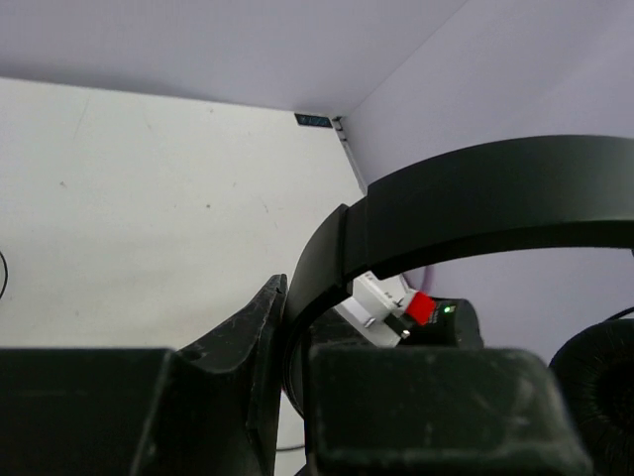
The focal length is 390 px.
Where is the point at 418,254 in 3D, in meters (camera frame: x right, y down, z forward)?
(0.019, 0.002, 0.070)

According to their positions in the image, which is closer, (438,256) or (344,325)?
(438,256)

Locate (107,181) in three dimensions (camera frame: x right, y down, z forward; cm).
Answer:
(-29.3, -8.7, 56.0)

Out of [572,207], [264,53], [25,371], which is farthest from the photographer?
[264,53]

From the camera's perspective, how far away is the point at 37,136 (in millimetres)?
528

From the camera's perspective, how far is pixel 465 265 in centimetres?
80.9

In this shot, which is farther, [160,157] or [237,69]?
[237,69]

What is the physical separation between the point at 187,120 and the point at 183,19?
17.2 cm

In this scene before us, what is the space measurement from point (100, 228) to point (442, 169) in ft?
1.81

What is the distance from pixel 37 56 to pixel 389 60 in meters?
0.63

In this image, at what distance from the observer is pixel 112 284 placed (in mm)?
510

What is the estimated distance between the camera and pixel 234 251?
636 millimetres

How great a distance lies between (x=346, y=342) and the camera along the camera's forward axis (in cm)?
8.3

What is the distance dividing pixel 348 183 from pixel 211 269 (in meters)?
0.40

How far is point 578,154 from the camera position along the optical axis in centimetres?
6.5

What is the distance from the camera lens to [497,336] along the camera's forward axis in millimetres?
782

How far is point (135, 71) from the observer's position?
61.5cm
